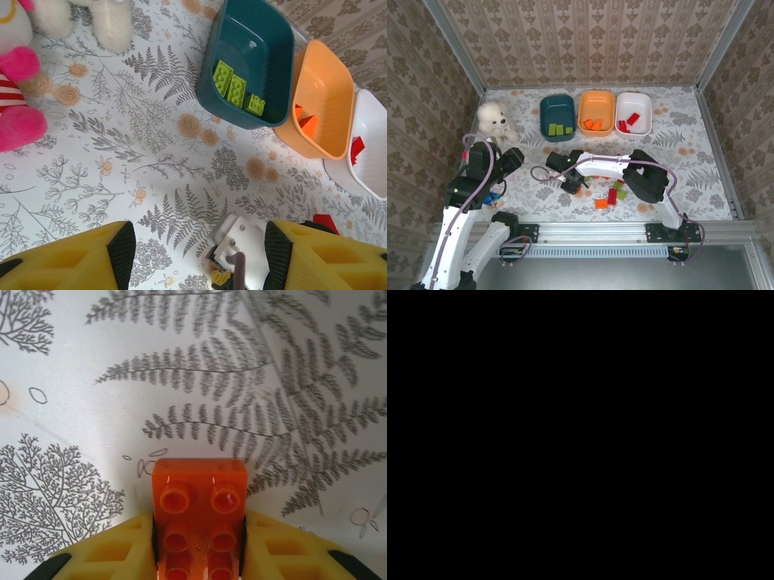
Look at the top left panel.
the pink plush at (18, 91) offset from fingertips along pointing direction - 17.1 cm
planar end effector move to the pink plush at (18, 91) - left 18.6 cm, up 1.7 cm
